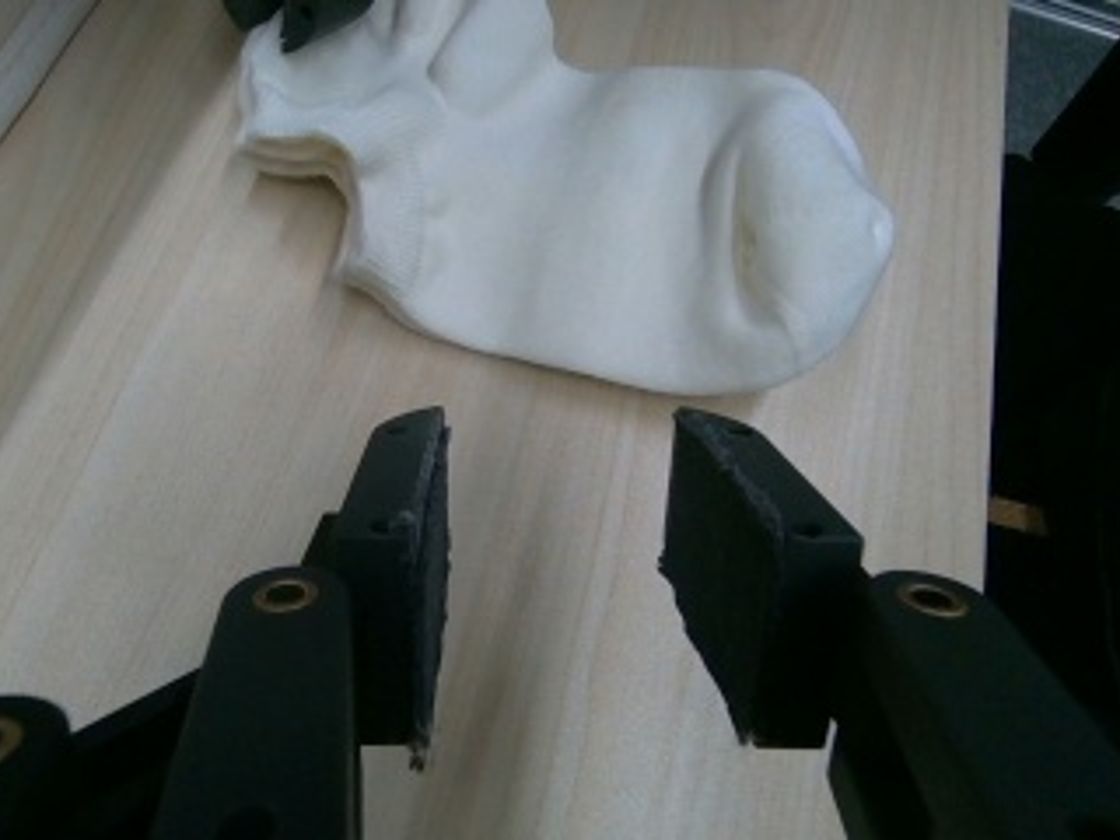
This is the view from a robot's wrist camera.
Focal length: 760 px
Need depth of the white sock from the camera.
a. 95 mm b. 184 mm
b.
